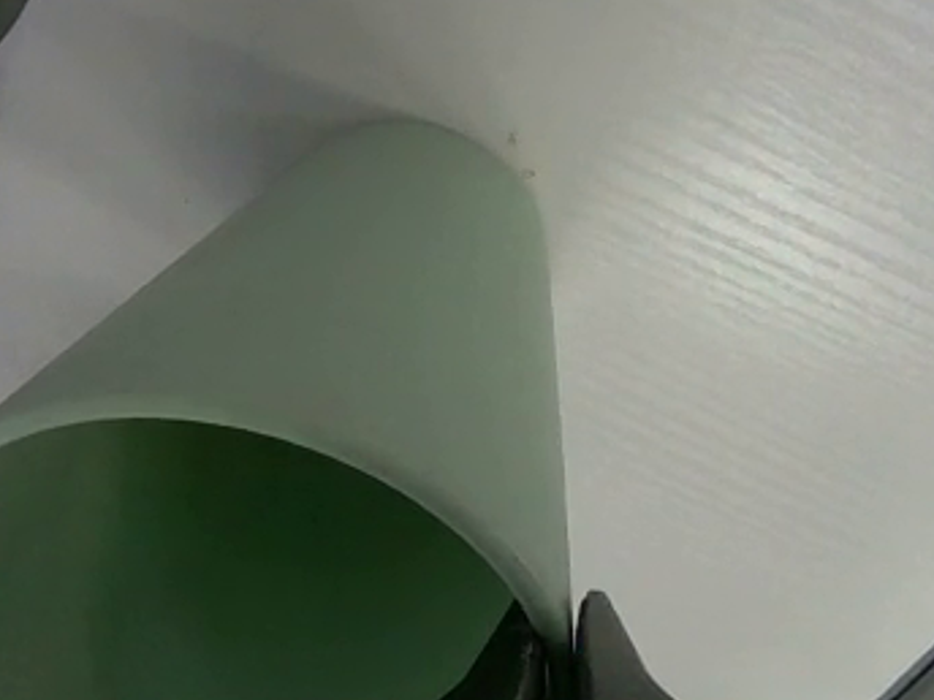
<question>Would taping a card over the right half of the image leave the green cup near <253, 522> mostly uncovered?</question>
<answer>yes</answer>
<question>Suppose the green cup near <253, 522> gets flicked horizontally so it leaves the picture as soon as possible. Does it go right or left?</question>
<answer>left</answer>
